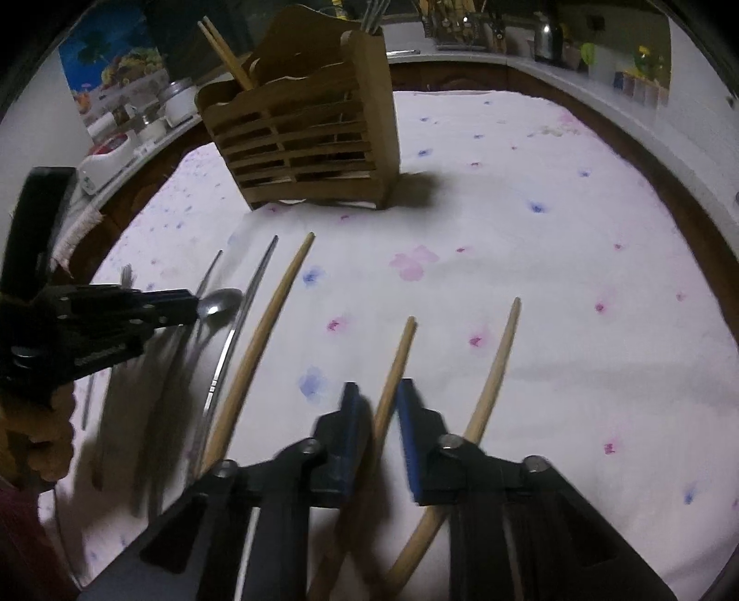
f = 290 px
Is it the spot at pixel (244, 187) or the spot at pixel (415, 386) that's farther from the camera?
spot at pixel (244, 187)
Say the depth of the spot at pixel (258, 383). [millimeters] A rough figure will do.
141
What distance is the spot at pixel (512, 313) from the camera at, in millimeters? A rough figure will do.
137
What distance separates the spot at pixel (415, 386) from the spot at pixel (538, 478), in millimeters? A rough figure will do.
74
